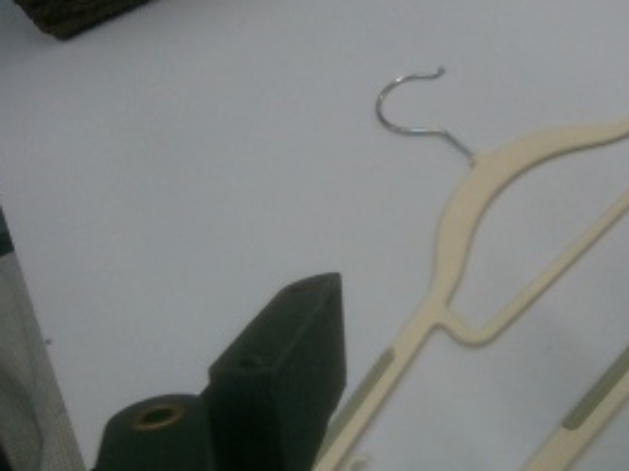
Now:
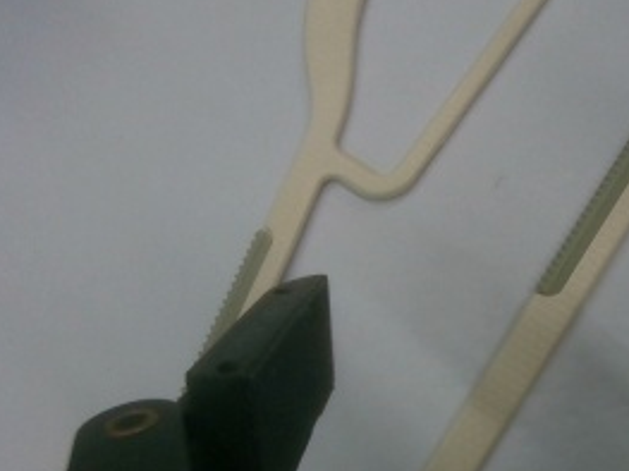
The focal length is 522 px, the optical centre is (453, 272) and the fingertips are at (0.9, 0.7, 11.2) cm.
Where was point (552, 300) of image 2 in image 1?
[572, 433]
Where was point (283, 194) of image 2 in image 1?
[406, 330]
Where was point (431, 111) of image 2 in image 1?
[512, 296]
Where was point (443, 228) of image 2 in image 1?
[507, 373]
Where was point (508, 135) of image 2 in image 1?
[559, 321]
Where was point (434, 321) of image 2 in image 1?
[489, 434]
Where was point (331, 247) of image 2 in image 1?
[431, 372]
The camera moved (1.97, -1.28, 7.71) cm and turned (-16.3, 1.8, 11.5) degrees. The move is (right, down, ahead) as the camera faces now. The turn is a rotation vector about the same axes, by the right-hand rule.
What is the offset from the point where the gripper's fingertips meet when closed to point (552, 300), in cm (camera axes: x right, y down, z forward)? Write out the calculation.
Match in image 1: (572, 433)
Lens distortion: small
Corrected for the turn = (572, 433) rotated by (16.3, -1.8, -11.5) degrees = (564, 256)
Shift in y = 256 - 300 = -44 px
Pixels from centre = 256 - 272 = -16 px
Depth = (focal length · move down - pixels from centre · move ahead) / shift = (522 · (-1.28) - (-16) · 7.71) / (-44) = (-668.16 - (-123.36)) / (-44) = -544.8 / (-44) = 12.4 cm
Right of the camera = (x - centre x) · depth / focal length = (552 - 453) · 12.4 / 522 = 2.4 cm
Down from the camera = (y - centre y) · depth / focal length = (300 - 272) · 12.4 / 522 = 0.7 cm
From the fingertips = (right, down, depth) - fingertips = (2.4, 0.7, 12.4) - (0.9, 0.7, 11.2) = (1.5, 0.0, 1.2) cm
Would the fingertips close on that exact spot? maybe
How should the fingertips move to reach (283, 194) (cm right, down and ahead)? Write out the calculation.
Match in image 1: (406, 330)
Lens distortion: small
Corrected for the turn = (406, 330) rotated by (16.3, -1.8, -11.5) degrees = (387, 191)
Shift in x = 387 - 283 = 104 px
Pixels from centre = 387 - 453 = -66 px
Depth = (focal length · move right - pixels from centre · move ahead) / shift = (522 · 1.97 - (-66) · 7.71) / 104 = (1028.34 - (-508.86)) / 104 = 1537.2 / 104 = 14.8 cm
Right of the camera = (x - centre x) · depth / focal length = (283 - 453) · 14.8 / 522 = -4.8 cm
Down from the camera = (y - centre y) · depth / focal length = (194 - 272) · 14.8 / 522 = -2.2 cm
From the fingertips = (right, down, depth) - fingertips = (-4.8, -2.2, 14.8) - (0.9, 0.7, 11.2) = (-5.7, -2.9, 3.6) cm
Would the fingertips close on that exact spot? no
